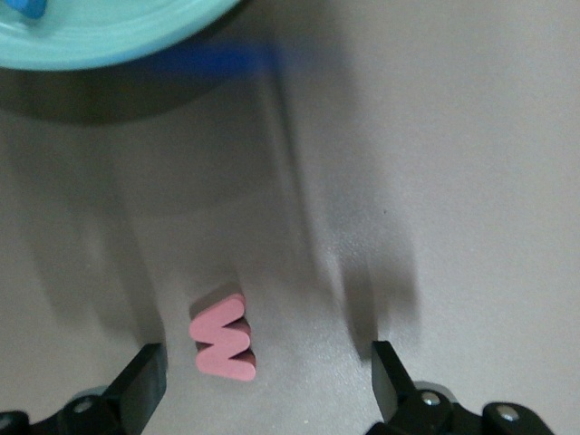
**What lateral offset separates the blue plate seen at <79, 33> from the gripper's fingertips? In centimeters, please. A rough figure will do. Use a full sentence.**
The side offset from the fingertips to the blue plate seen at <79, 33> works out to 7 centimeters left.

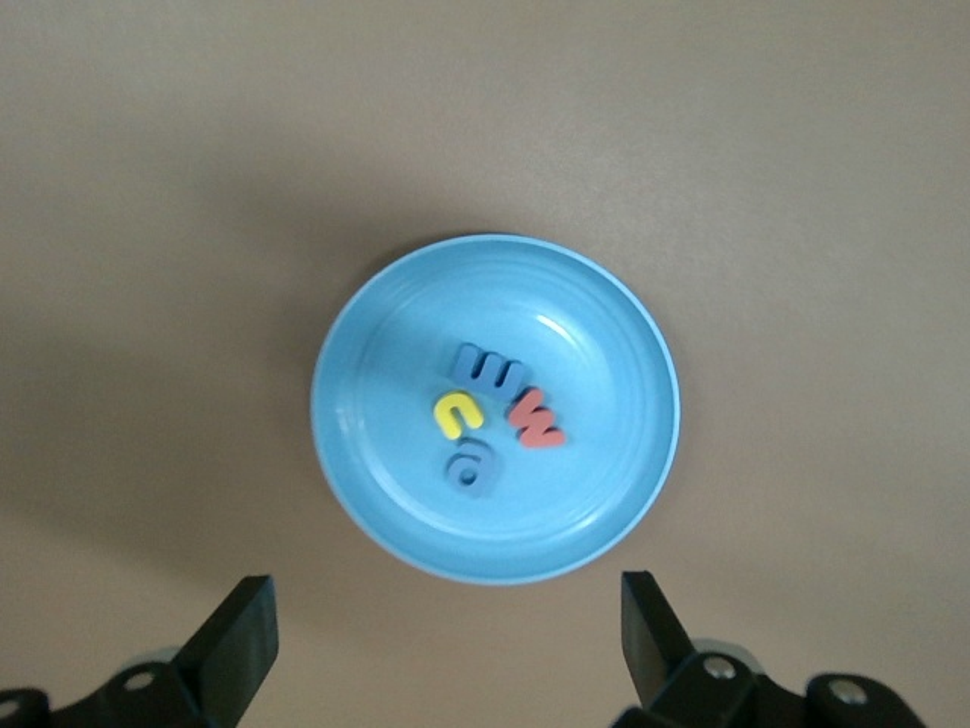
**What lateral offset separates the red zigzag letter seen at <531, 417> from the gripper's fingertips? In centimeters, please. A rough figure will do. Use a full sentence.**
The side offset from the fingertips to the red zigzag letter seen at <531, 417> works out to 4 centimeters right.

